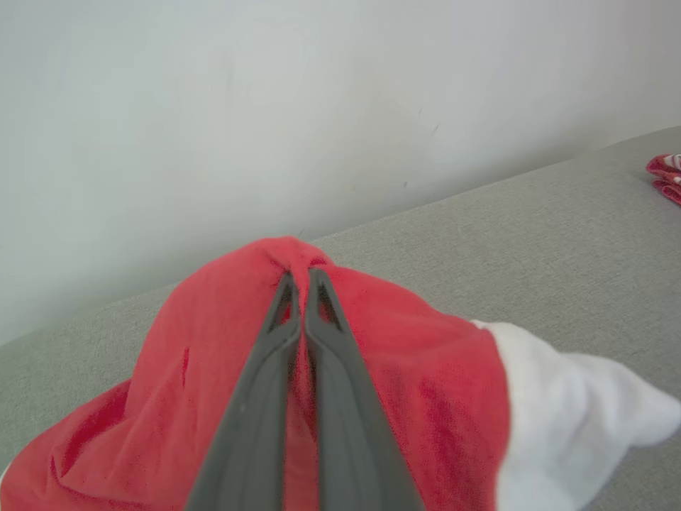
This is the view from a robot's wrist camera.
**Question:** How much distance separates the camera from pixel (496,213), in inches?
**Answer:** 16 inches

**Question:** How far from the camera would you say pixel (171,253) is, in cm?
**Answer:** 43 centimeters

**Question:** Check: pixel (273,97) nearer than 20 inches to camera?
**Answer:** yes

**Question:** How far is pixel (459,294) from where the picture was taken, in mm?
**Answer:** 319 millimeters

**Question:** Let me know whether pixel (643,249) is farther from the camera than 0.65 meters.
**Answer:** no

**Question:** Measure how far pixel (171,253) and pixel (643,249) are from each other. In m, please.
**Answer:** 0.53 meters

